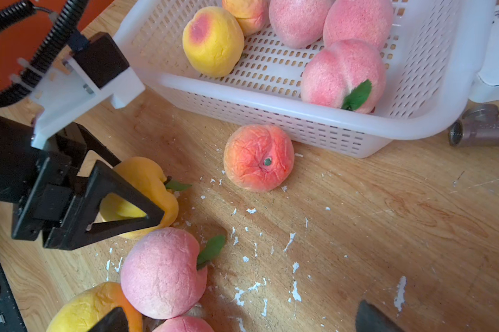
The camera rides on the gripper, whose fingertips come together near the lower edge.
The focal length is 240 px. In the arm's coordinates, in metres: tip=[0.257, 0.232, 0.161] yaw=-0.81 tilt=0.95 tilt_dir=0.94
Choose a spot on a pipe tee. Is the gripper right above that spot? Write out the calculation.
Pipe tee: at (488, 128)
Going straight down, the gripper lands at: (281, 314)
Gap right in the image ≈ 0.204 m
Gap up in the image ≈ 0.146 m
Image right, in the arm's axes = (cos(yaw), sin(yaw)) = (cos(-0.81), sin(-0.81)) = (0.689, -0.724)
Image up, in the arm's axes = (-sin(yaw), cos(yaw)) = (0.724, 0.689)
Move = gap right × image right + gap up × image up = 0.204 × (0.689, -0.724) + 0.146 × (0.724, 0.689) = (0.246, -0.047) m
Target = tip + move = (0.257, 0.232) + (0.246, -0.047) = (0.503, 0.185) m
Distance to move = √(0.246² + (-0.047)²) = 0.250 m
Lined up (within 0.02 m)? 0.250 ≥ 0.02, so no
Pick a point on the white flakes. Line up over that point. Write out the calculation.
White flakes: at (294, 292)
Going straight down, the gripper lands at: (281, 314)
Gap right in the image ≈ 0.013 m
Gap up in the image ≈ 0.018 m
Image right, in the arm's axes = (cos(yaw), sin(yaw)) = (cos(-0.81), sin(-0.81)) = (0.689, -0.724)
Image up, in the arm's axes = (-sin(yaw), cos(yaw)) = (0.724, 0.689)
Move = gap right × image right + gap up × image up = 0.013 × (0.689, -0.724) + 0.018 × (0.724, 0.689) = (0.022, 0.003) m
Target = tip + move = (0.257, 0.232) + (0.022, 0.003) = (0.279, 0.235) m
Distance to move = √(0.022² + 0.003²) = 0.022 m
Already lined up (within 0.02 m)? 0.022 ≥ 0.02, so no
